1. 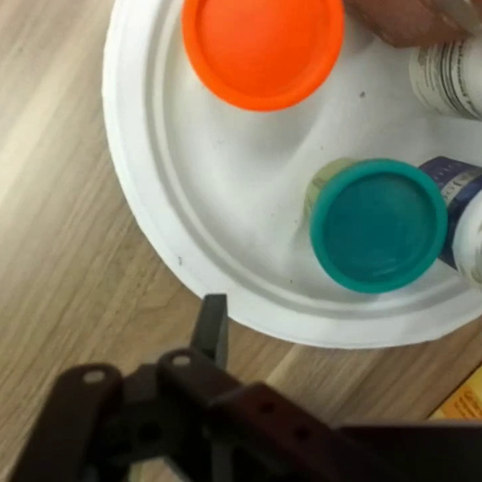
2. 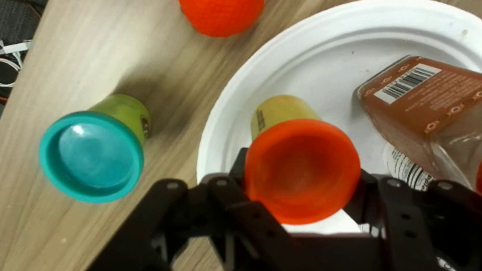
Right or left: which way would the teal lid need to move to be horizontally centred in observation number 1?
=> left
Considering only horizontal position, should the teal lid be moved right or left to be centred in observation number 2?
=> right
